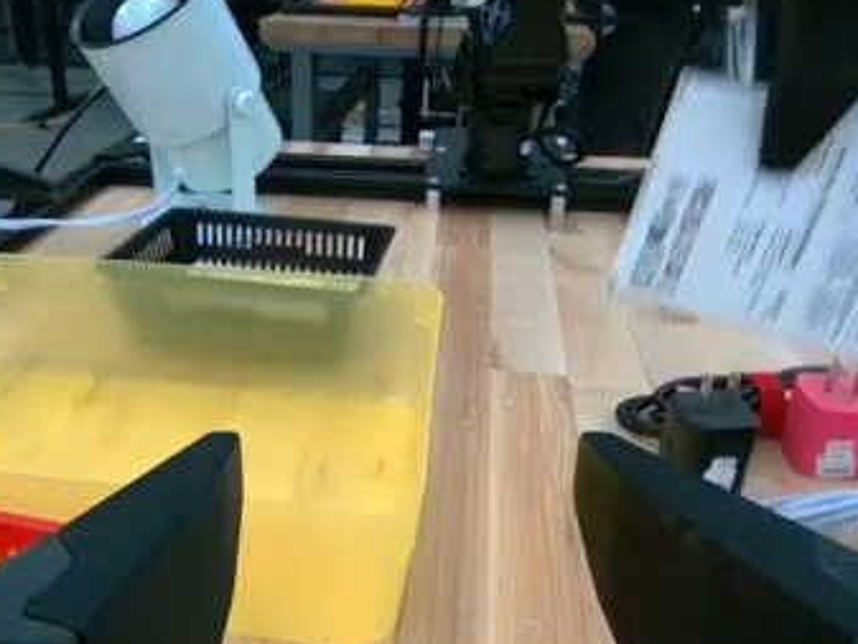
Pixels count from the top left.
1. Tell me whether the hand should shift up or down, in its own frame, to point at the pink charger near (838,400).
Down
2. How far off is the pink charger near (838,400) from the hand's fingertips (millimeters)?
344 mm
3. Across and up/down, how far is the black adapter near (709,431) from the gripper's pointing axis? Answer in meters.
Right: 0.147 m, then down: 0.106 m
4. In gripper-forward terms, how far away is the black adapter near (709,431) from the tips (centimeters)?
22.1 cm
